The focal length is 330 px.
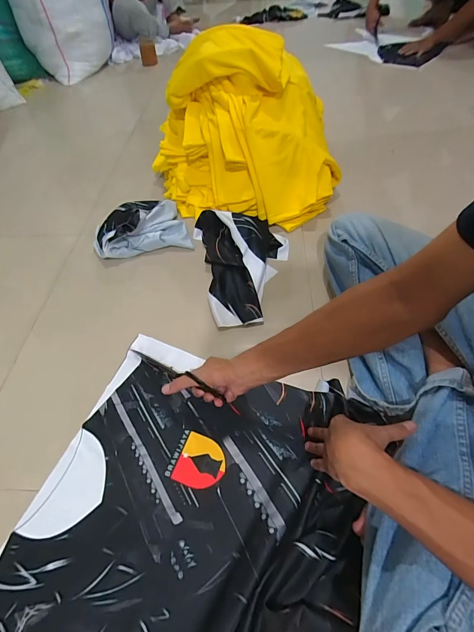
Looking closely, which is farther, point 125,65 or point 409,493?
point 125,65

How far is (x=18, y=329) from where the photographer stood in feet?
4.043

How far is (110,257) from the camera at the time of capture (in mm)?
806

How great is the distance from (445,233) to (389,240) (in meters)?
0.312

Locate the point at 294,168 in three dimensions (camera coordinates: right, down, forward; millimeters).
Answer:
(147, -378, 810)

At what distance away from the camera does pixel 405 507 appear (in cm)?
34.0

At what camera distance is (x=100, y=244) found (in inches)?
31.65

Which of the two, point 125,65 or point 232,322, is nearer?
point 232,322

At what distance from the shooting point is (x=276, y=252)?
0.789 m

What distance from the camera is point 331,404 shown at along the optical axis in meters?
0.565

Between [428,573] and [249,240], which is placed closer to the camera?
[428,573]

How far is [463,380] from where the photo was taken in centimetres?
47.7

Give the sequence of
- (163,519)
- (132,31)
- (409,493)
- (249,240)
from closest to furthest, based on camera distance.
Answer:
(409,493), (163,519), (249,240), (132,31)

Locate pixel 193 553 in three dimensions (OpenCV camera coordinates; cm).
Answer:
(-5.9, 31.8, 47.6)

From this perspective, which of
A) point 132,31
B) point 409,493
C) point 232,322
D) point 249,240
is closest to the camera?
point 409,493

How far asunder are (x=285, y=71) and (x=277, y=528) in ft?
3.402

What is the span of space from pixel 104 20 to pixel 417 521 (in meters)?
2.503

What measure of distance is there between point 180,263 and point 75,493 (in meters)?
0.521

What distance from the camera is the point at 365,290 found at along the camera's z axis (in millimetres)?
385

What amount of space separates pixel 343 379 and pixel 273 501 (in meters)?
0.228

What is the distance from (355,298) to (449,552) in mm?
250

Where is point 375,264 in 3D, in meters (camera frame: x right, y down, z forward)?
(0.257, -0.098, 0.609)

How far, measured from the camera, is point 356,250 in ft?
2.075
